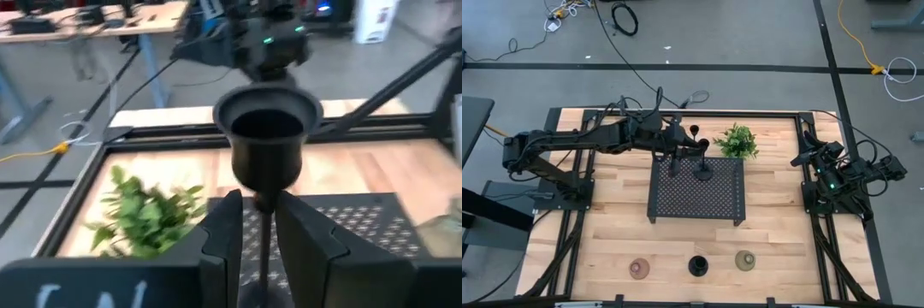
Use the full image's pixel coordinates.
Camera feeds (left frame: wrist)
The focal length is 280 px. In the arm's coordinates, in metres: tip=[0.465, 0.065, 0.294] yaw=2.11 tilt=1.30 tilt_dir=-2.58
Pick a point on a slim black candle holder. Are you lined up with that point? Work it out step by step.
Slim black candle holder: pixel (268, 146)
Where the gripper would land if lowered vertically: (260, 205)
Offset right in the image ≈ 0.003 m
Offset up in the image ≈ -0.005 m, after correcting for the viewing angle (in raw pixels, the point is above the landing spot)
Image right, in the arm's axes = (cos(yaw), sin(yaw)) = (cos(2.11), sin(2.11)) = (-0.513, 0.858)
Image up, in the arm's axes = (-sin(yaw), cos(yaw)) = (-0.858, -0.513)
Move = offset right × image right + offset up × image up = 0.003 × (-0.513, 0.858) + (-0.005) × (-0.858, -0.513) = (0.003, 0.005) m
Target = tip + move = (0.465, 0.065) + (0.003, 0.005) = (0.468, 0.070) m
Distance to move = √(0.003² + 0.005²) = 0.006 m
Lined up (within 0.02 m)? 0.006 < 0.02, so yes
